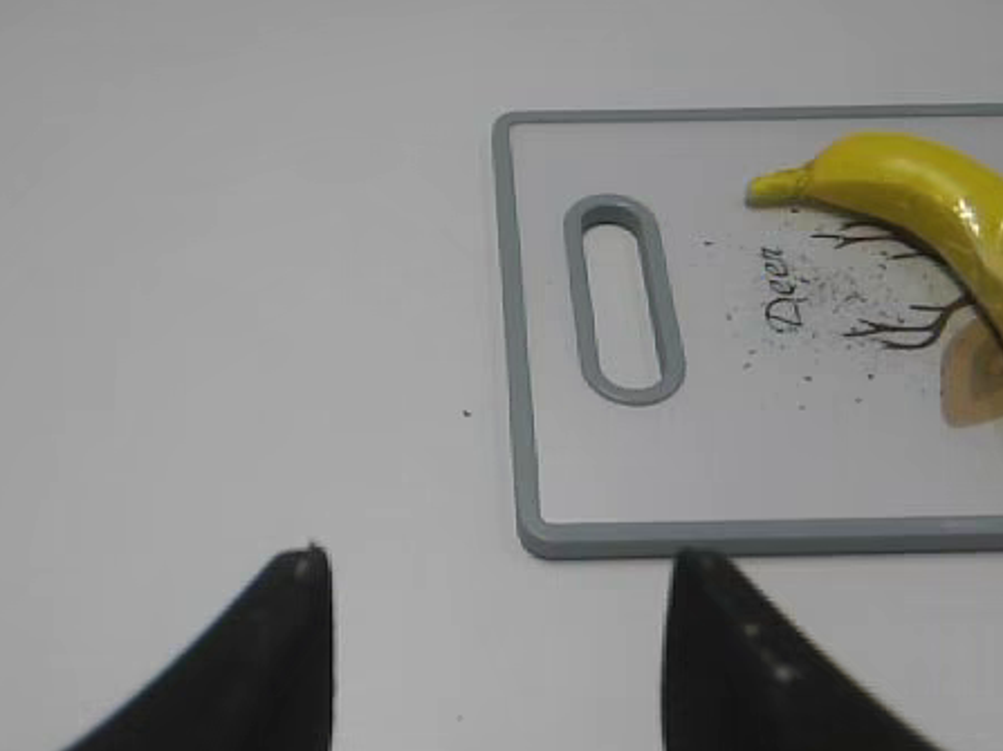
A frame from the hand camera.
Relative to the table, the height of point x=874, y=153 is 0.033 metres.
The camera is 0.332 metres above the table.
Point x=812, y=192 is 0.018 metres above the table.
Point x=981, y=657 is 0.000 metres above the table.
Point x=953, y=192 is 0.036 metres above the table.
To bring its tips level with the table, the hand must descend 0.219 metres.
